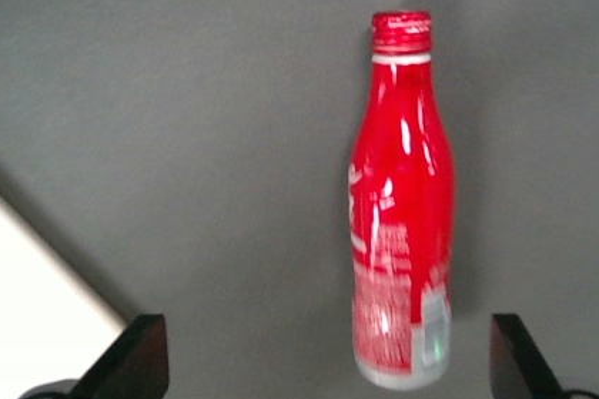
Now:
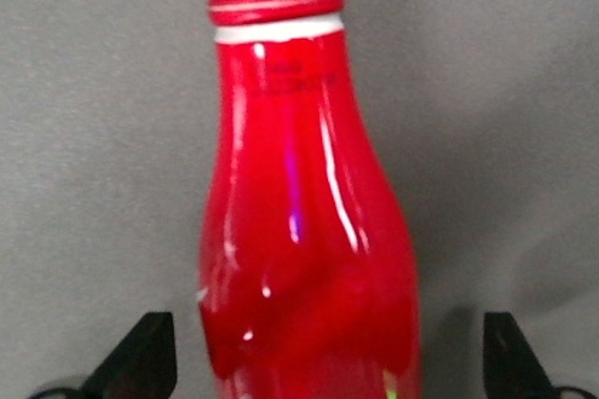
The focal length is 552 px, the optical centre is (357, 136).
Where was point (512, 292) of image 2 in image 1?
[501, 194]
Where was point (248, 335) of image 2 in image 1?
[381, 191]
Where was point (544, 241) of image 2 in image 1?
[519, 167]
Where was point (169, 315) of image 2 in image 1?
on the gripper
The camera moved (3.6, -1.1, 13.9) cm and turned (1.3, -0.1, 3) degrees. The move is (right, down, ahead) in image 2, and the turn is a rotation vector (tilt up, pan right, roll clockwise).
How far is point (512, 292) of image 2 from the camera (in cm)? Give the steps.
Match in image 1: (501, 194)
Lens distortion: small
Without the rotation = (501, 194) rotated by (-1.3, 0.1, -3) degrees = (506, 199)
Parallax in y = 199 - 292 = -93 px
Pixels from centre = 199 - 136 = 63 px
Depth = (focal length * move down - pixels from centre * move ahead) / parallax = (552 * (-1.1) - 63 * 13.9) / (-93) = (-607.2 - 875.7) / (-93) = -1482.9 / (-93) = 15.9 cm
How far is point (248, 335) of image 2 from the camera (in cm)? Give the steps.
Match in image 1: (381, 191)
Lens distortion: small
Without the rotation = (381, 191) rotated by (-1.3, 0.1, -3) degrees = (385, 202)
Parallax in x = 385 - 248 = 137 px
Pixels from centre = 385 - 357 = 28 px
Depth = (focal length * move right - pixels from centre * move ahead) / parallax = (552 * 3.6 - 28 * 13.9) / 137 = (1987.2 - 389.2) / 137 = 1598 / 137 = 11.7 cm
